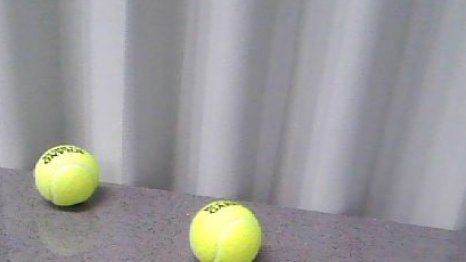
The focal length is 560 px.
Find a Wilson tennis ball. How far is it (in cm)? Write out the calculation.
Location: (67, 170)
Edges: (34, 175), (99, 175)
Span in the image = 99 - 34 = 65 px
Actual span ≈ 6.8 cm
Distance from the camera = focal length * actual span / span in the image = 560 * 6.8 / 65 = 58.6 cm
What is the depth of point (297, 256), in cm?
57.1
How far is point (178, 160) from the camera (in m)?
0.712
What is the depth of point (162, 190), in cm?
68.7
